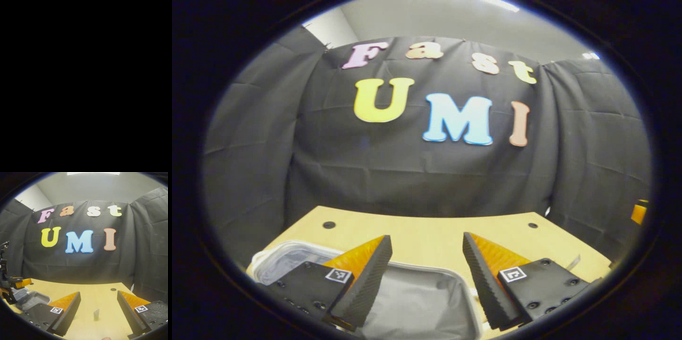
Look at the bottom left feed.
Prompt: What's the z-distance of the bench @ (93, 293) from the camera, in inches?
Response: 21.2 in

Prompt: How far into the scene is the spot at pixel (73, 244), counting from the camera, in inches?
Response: 33.7 in

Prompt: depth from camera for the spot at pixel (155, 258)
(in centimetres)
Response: 45.7 cm

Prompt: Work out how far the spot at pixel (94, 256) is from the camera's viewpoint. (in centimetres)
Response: 82.3 cm

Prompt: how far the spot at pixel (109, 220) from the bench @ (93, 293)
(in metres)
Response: 0.935 m

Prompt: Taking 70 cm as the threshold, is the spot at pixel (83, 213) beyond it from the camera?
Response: Yes

